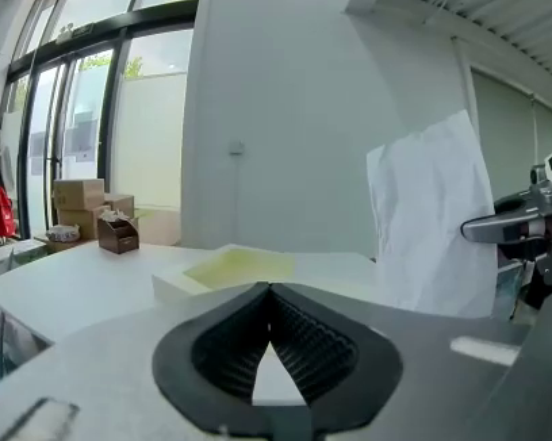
**Question:** Let me check the distance from the surface at (372, 23) to the surface at (248, 41).
**Answer:** I'd say 101.8 cm.

**Question:** For this image, determine the depth of the surface at (156, 96).
**Answer:** Around 146.2 cm.

**Question:** Who's farther from the camera here, the surface at (248, 41) or the surface at (146, 35)?
**Answer:** The surface at (146, 35).

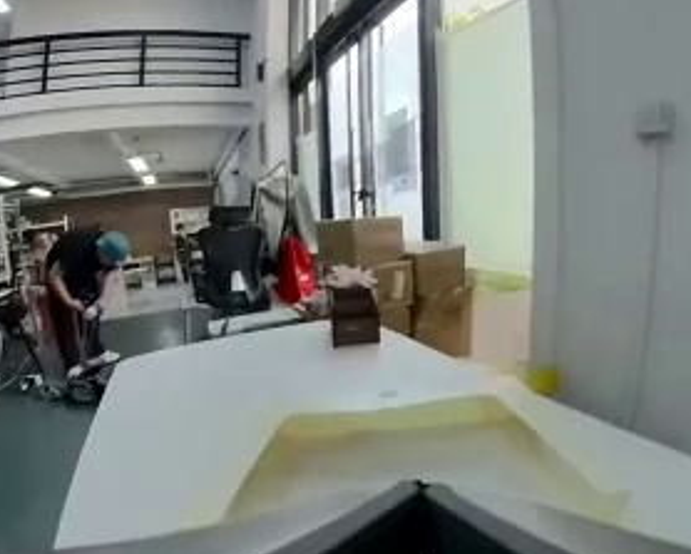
**Question:** Let me check the distance from the surface at (311, 50) to the surface at (478, 344).
**Answer:** I'd say 322.5 cm.

**Question:** For this image, determine the depth of the surface at (463, 296).
**Answer:** Around 154.1 cm.

**Question:** Who's farther from the camera here, the surface at (478, 344) or the surface at (150, 125)?
**Answer:** The surface at (150, 125).

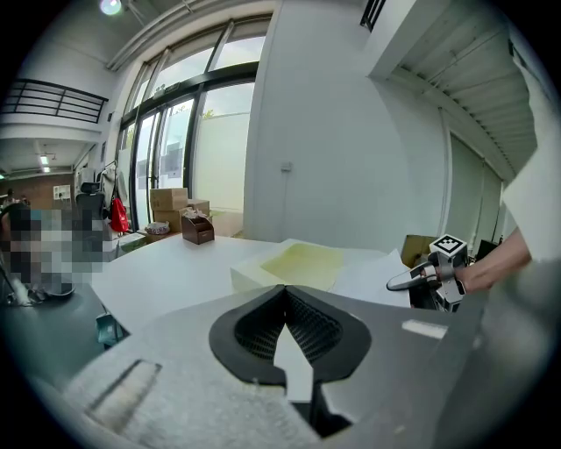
**Question:** Let me check the distance from the surface at (294, 198) to the surface at (385, 159).
**Answer:** I'd say 94.7 cm.

**Question:** For this image, determine the depth of the surface at (385, 159).
**Answer:** Around 98.5 cm.

**Question:** Who's farther from the camera here, the surface at (401, 214) or the surface at (216, 150)?
**Answer:** The surface at (216, 150).

